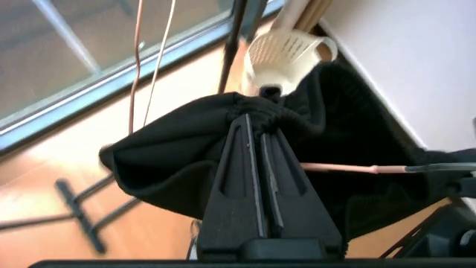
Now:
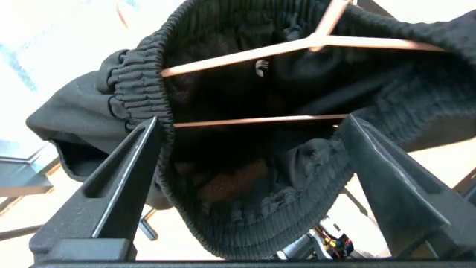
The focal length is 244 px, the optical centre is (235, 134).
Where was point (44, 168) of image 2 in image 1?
out of view
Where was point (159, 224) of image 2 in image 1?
[109, 236]
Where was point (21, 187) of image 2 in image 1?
out of view
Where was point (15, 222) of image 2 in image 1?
out of view
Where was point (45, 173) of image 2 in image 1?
out of view
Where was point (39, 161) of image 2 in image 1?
out of view
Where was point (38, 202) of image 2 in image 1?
out of view
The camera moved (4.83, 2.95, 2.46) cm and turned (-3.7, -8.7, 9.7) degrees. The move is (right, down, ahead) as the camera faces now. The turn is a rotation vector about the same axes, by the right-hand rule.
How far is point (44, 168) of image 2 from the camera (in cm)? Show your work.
Same point in image 1: out of view, so can't triangulate
Estimated depth ≈ 120.3 cm
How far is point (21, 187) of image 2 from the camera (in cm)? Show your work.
Same point in image 1: out of view, so can't triangulate
Estimated depth ≈ 106.1 cm
